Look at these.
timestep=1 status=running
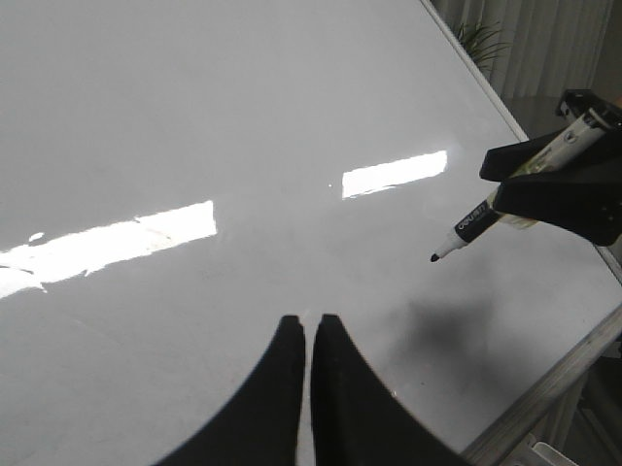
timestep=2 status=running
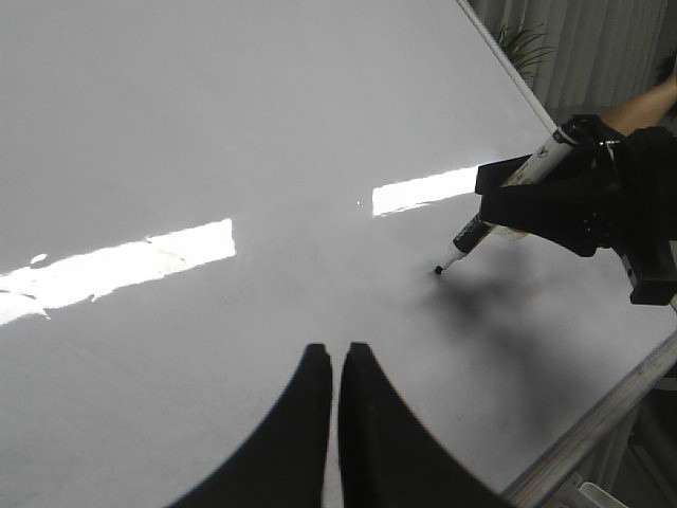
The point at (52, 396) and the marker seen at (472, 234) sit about 258 millimetres from each other.
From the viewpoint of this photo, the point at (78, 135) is 285 millimetres away.
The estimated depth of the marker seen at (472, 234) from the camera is 354 millimetres.
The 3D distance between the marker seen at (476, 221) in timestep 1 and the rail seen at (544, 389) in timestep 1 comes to 178 millimetres.
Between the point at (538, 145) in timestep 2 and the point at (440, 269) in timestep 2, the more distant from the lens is the point at (538, 145) in timestep 2.
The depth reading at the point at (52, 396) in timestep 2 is 226 millimetres.
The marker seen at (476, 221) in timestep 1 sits 297 millimetres from the camera.
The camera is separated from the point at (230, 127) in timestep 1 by 347 millimetres.
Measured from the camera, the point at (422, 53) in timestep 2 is 517 millimetres away.
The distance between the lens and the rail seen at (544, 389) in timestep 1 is 382 millimetres.
